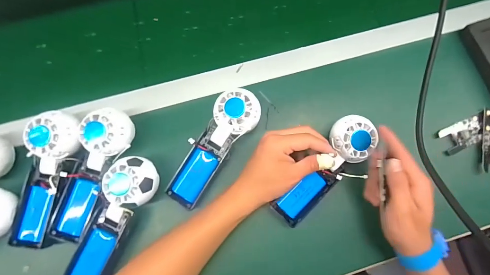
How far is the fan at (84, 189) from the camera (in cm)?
37.2
